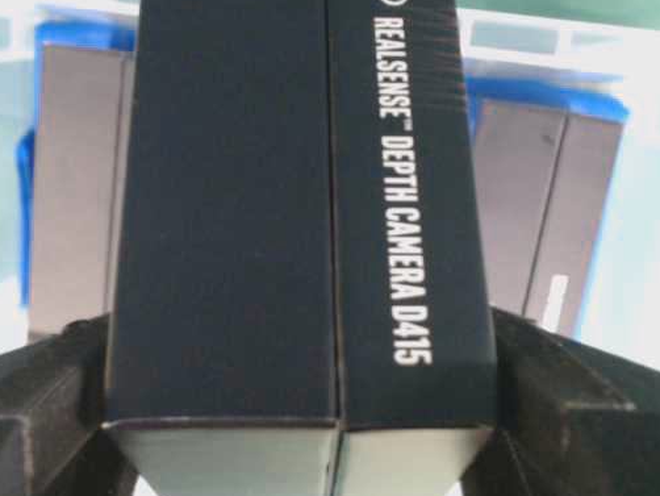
Report the depth value at the spot at (342, 21).
a: 6.7 centimetres
b: 12.0 centimetres
c: 3.7 centimetres
d: 2.1 centimetres
b
I'd like the distance from the camera to the spot at (192, 79).
a: 11.3 centimetres
b: 6.0 centimetres
a
What distance is the spot at (86, 138) from the camera at?
a: 67.8 centimetres
b: 32.1 centimetres
b
If I drew a straight line from the spot at (180, 120) to the spot at (86, 138), how long would it be?
a: 13.3 centimetres
b: 22.5 centimetres
c: 38.0 centimetres
d: 64.2 centimetres
b
which one closer to camera, the spot at (613, 32) or the spot at (180, 120)?
a: the spot at (180, 120)
b: the spot at (613, 32)
a
How distant is the spot at (342, 21) from the spot at (613, 32)?
a: 4.8 centimetres
b: 9.1 centimetres
c: 17.5 centimetres
c
I want to know how far the spot at (146, 71) is from the camera.
a: 6.1 centimetres
b: 11.3 centimetres
c: 20.9 centimetres
b
Tell me the distance from the viewpoint to the spot at (341, 236).
a: 3.7 centimetres
b: 10.5 centimetres
c: 7.4 centimetres
d: 5.2 centimetres
b
